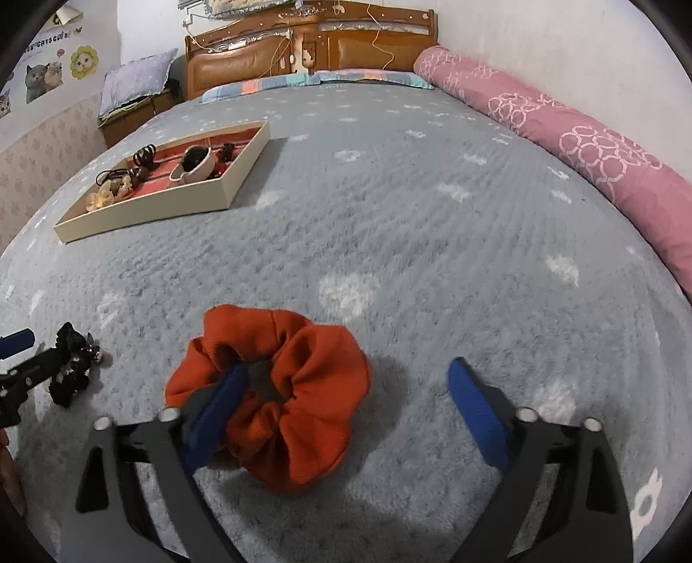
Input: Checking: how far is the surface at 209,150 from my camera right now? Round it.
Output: 28 cm
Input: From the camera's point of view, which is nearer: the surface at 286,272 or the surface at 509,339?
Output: the surface at 509,339
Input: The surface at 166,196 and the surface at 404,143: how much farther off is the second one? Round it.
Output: 14 cm
